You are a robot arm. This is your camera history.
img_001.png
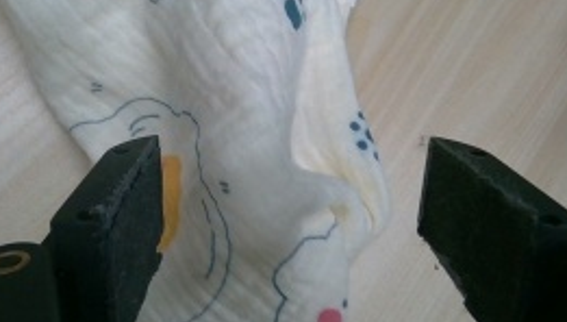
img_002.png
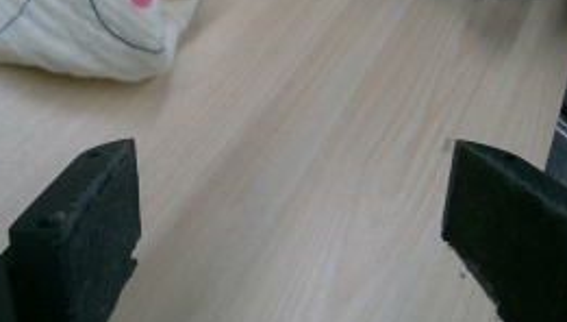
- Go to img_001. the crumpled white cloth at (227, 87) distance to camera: 12.8 centimeters
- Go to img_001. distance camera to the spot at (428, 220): 10.5 centimeters
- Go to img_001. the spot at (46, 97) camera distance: 15.5 centimeters
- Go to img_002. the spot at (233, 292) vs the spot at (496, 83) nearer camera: the spot at (233, 292)
